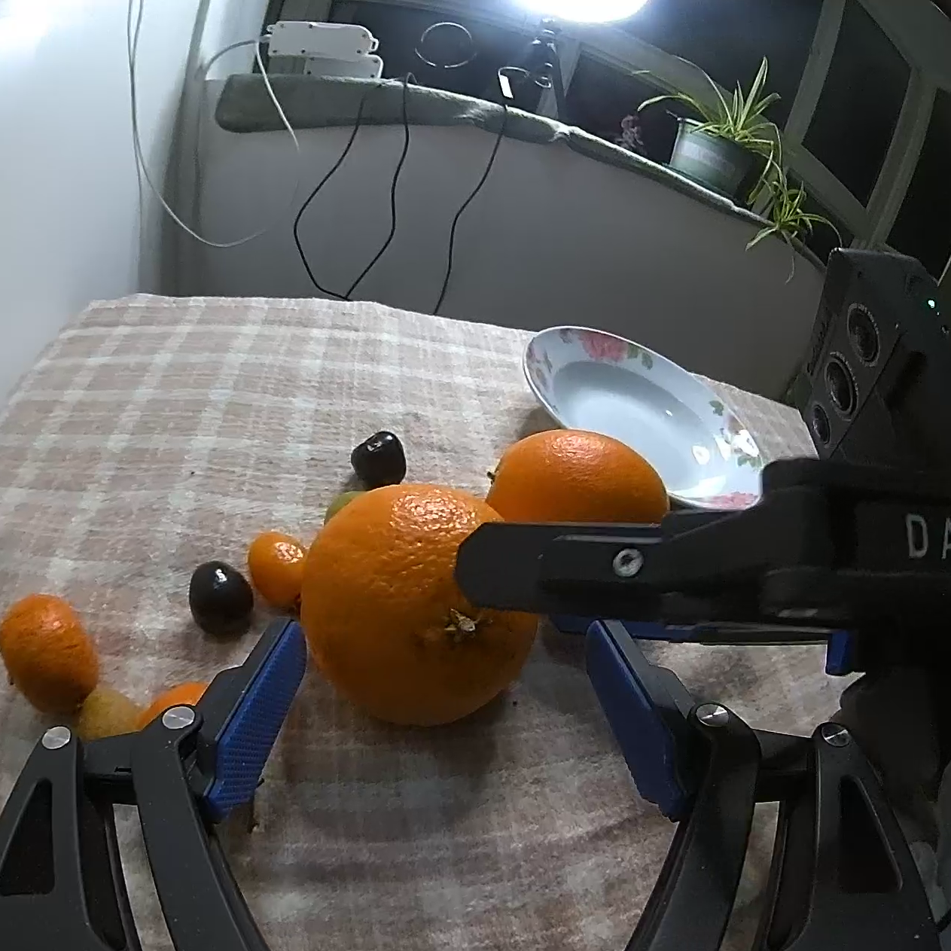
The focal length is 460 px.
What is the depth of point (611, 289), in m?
0.63
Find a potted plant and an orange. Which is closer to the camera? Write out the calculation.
Potted plant: pixel (717, 150), depth ≈ 48.6 cm
Orange: pixel (391, 626), depth ≈ 11.4 cm
Depths: 11.4 < 48.6
Closer to the camera: orange
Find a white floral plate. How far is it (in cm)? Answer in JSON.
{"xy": [592, 379], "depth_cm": 30.9}
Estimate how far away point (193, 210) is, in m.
0.44
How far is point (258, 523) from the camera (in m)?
0.18
